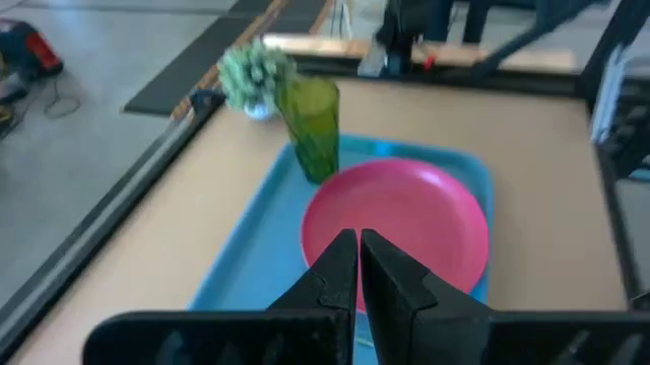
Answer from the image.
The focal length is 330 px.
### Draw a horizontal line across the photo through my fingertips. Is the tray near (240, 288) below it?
Yes.

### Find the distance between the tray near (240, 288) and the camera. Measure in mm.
456 mm.

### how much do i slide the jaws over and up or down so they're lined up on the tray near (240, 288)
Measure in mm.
Left: 133 mm; down: 235 mm.

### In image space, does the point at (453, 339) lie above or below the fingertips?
Below.

